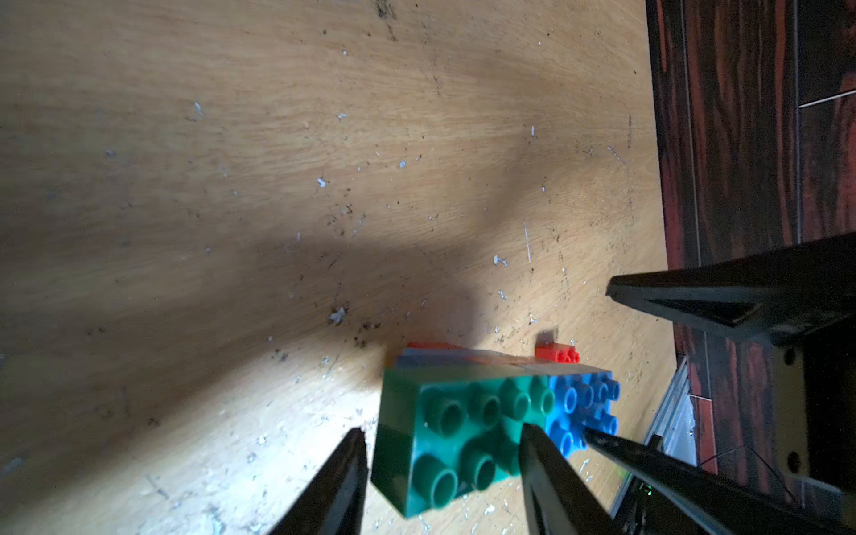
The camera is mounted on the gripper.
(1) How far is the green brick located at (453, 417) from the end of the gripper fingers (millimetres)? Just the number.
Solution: 15
